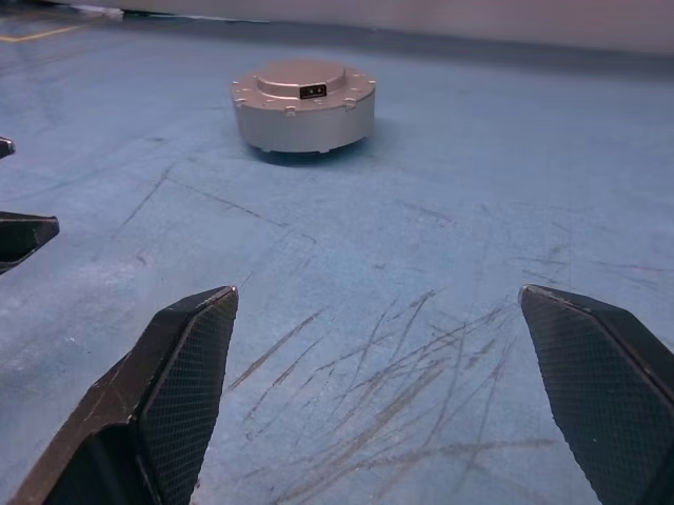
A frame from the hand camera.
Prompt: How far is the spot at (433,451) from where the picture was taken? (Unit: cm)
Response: 12.2 cm

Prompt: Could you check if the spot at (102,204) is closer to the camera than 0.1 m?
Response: No

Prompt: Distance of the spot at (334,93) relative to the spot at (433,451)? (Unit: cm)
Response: 22.1 cm

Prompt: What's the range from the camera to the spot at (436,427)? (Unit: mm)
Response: 128 mm

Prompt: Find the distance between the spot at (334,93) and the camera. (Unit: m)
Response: 0.269 m

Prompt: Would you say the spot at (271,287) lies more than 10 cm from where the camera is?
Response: Yes

